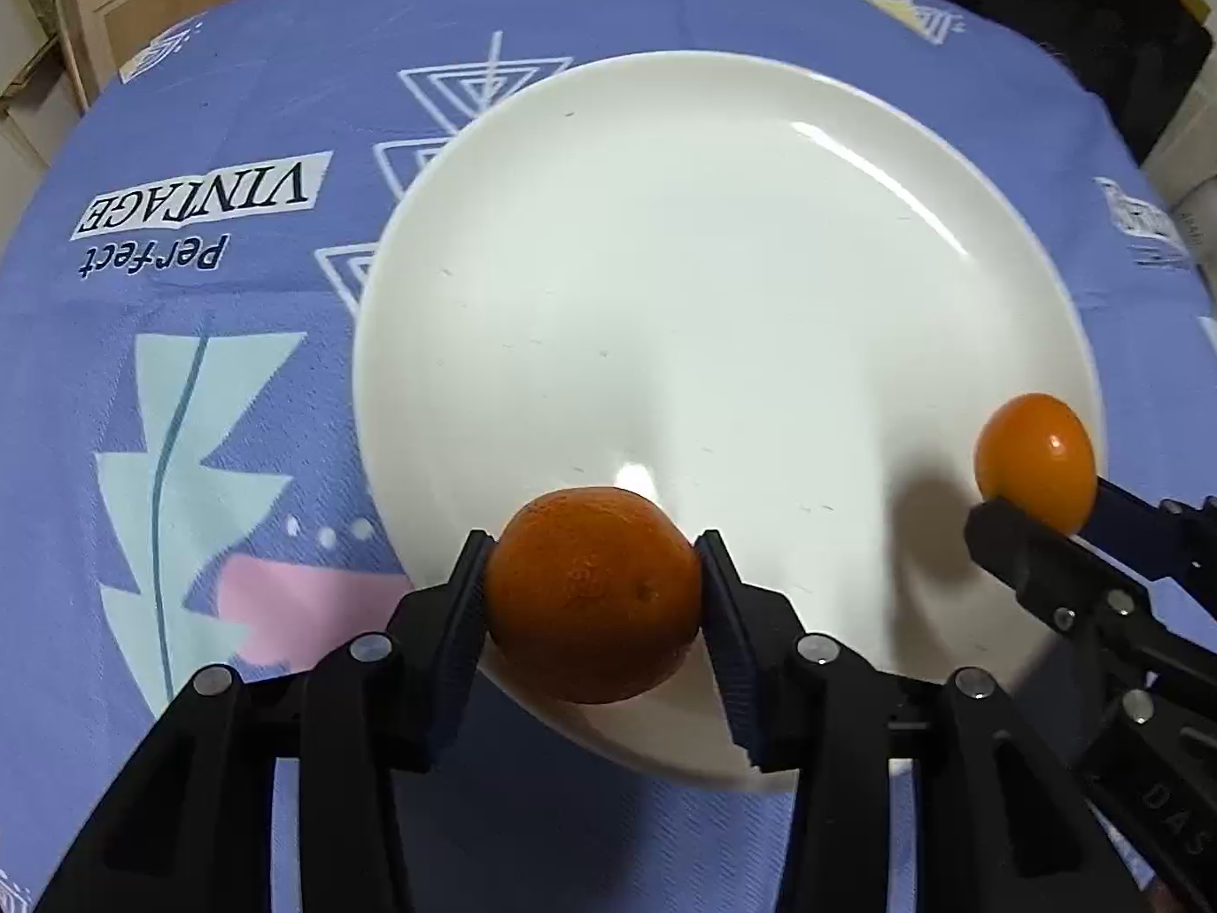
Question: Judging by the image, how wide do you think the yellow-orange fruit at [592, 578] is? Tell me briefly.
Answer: Maybe 4.1 cm.

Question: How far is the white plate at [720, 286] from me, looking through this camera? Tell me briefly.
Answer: 17.7 cm from the camera.

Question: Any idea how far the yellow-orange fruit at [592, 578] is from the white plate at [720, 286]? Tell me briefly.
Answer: Roughly 12.0 cm in a straight line.

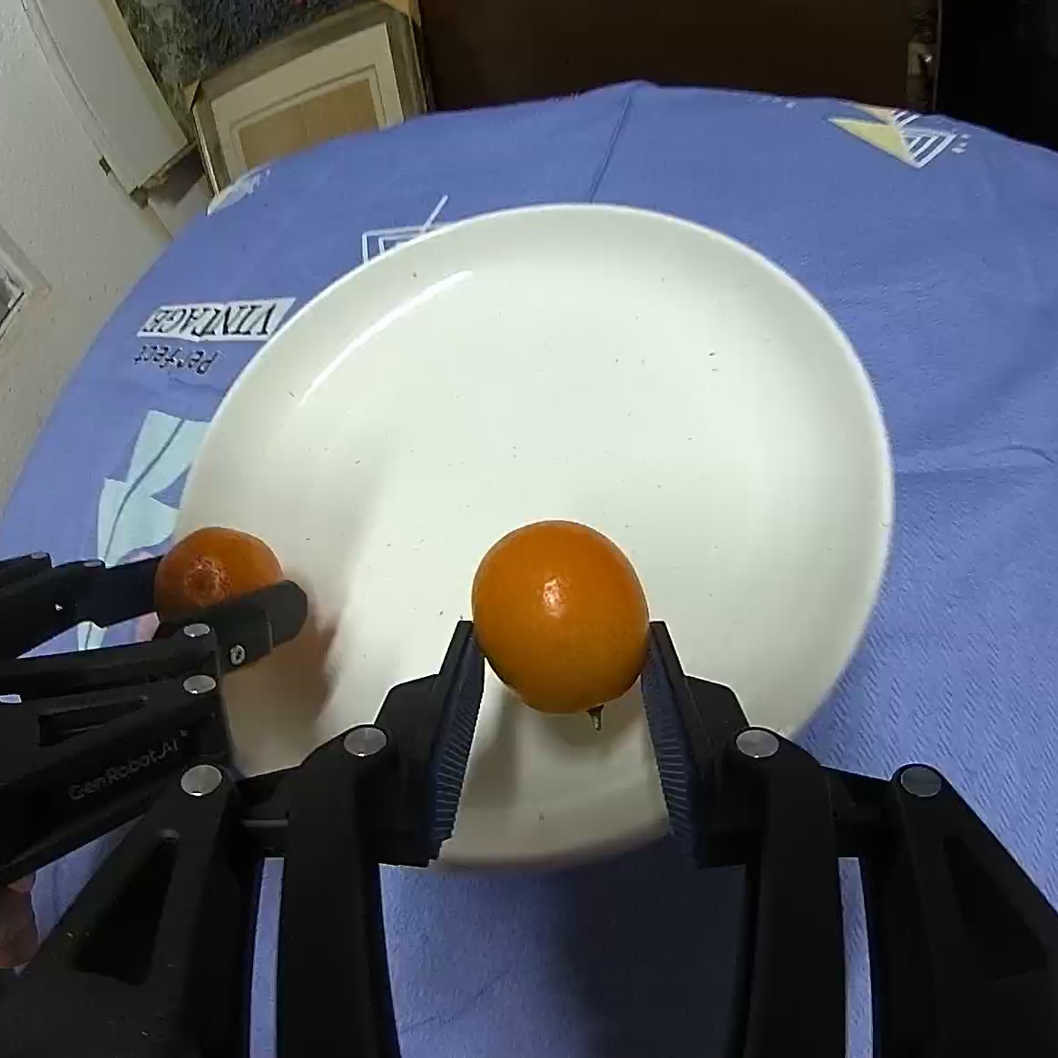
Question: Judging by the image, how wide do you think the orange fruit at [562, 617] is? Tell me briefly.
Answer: Maybe 3.5 cm.

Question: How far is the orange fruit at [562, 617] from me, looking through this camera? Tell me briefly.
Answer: 10.4 cm from the camera.

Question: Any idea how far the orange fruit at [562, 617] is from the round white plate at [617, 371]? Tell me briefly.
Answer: Roughly 12.8 cm in a straight line.

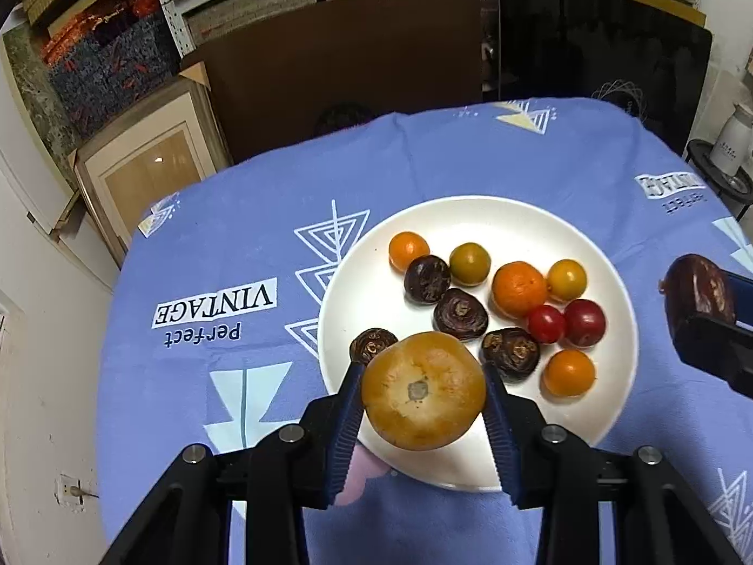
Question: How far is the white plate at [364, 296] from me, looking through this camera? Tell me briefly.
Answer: 28.0 cm from the camera.

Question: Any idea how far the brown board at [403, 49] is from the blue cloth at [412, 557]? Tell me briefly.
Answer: Roughly 106.4 cm in a straight line.

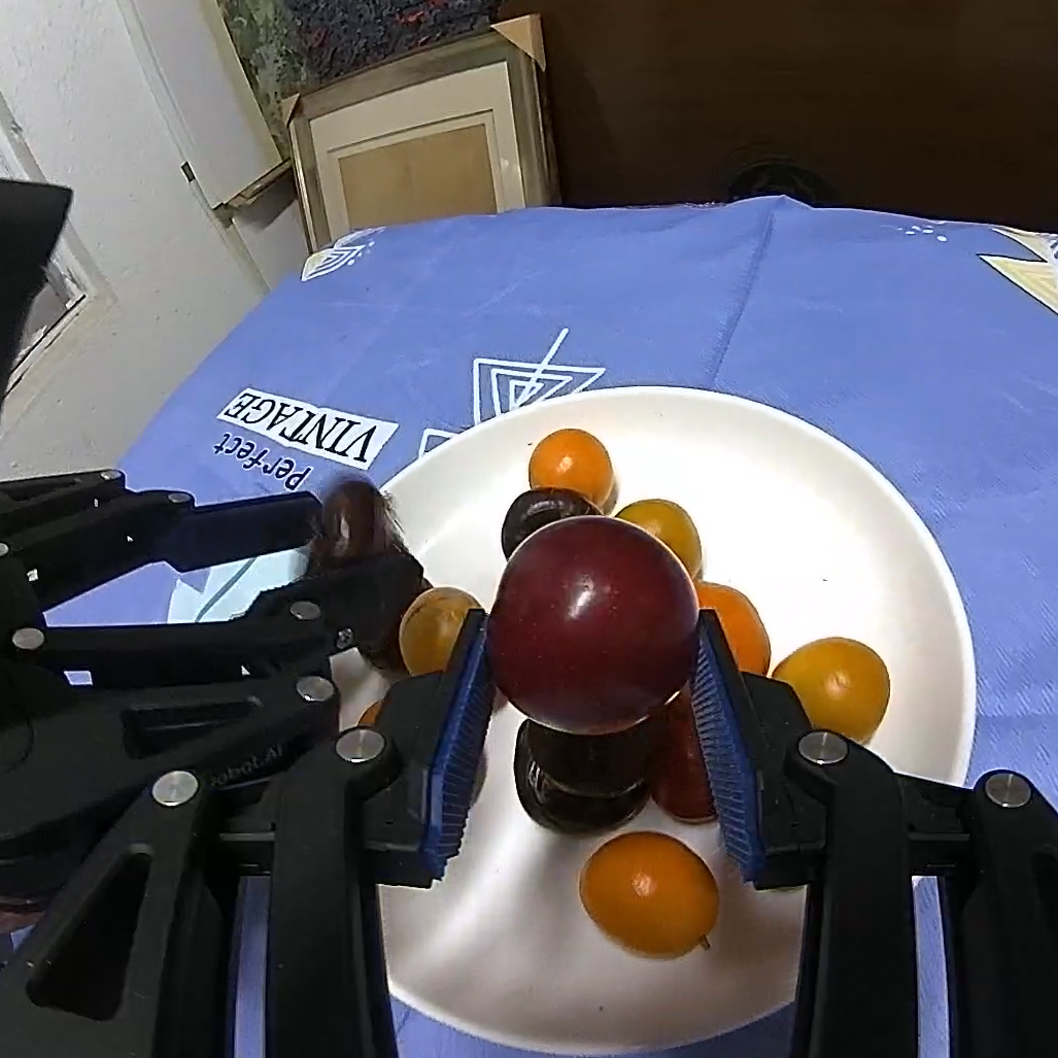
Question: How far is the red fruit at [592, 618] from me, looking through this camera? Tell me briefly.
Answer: 9.9 cm from the camera.

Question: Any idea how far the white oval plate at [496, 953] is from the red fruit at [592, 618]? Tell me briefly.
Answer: Roughly 14.7 cm in a straight line.

